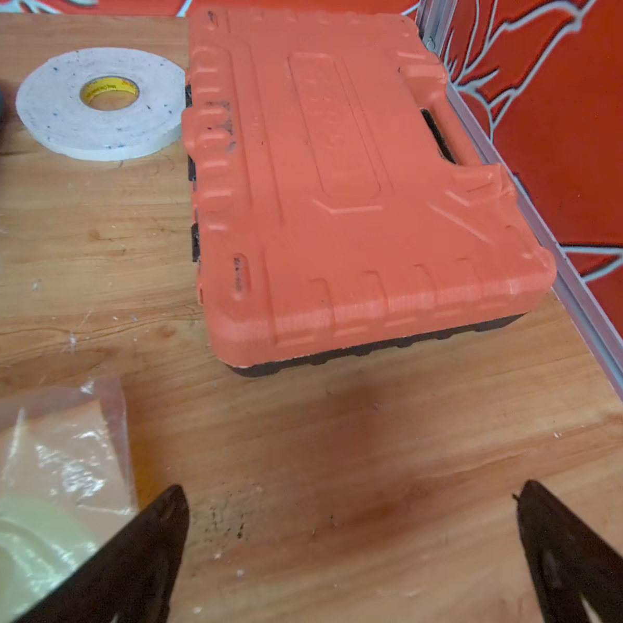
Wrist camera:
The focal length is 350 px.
- claw tip to the ziploc bag at (0, 485) distance: 6in
